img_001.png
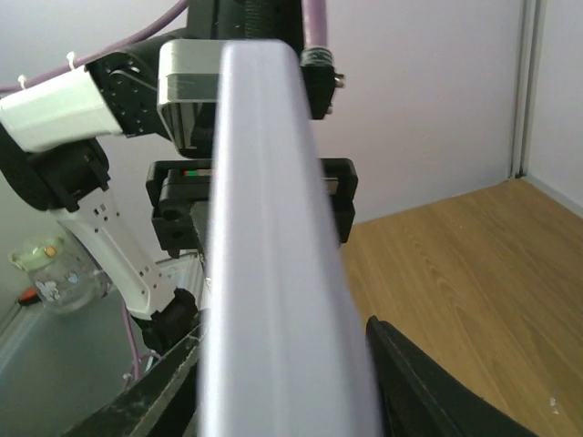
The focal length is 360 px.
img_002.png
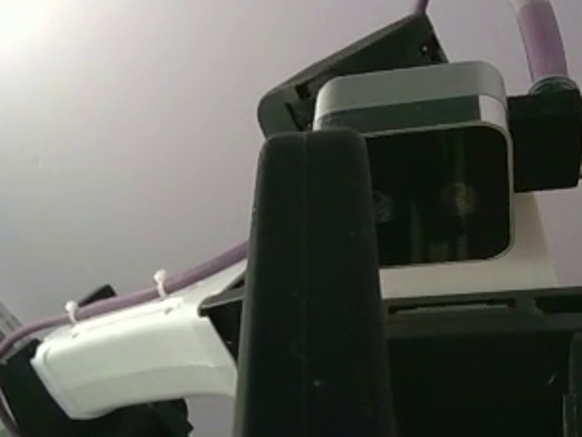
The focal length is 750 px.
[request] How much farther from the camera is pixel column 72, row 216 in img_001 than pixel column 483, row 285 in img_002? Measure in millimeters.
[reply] 201
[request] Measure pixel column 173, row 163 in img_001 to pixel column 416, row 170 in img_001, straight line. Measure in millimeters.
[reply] 737
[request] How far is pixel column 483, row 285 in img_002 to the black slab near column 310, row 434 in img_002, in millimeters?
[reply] 164
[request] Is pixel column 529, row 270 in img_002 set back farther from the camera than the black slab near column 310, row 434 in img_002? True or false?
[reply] True.
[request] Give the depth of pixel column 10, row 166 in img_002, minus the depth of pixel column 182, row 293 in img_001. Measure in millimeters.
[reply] 255
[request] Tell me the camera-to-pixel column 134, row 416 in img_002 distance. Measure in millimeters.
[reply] 499
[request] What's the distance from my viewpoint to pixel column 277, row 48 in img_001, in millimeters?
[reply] 110
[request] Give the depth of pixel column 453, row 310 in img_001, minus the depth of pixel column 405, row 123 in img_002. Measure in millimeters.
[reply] 401
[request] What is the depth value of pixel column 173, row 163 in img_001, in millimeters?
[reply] 171
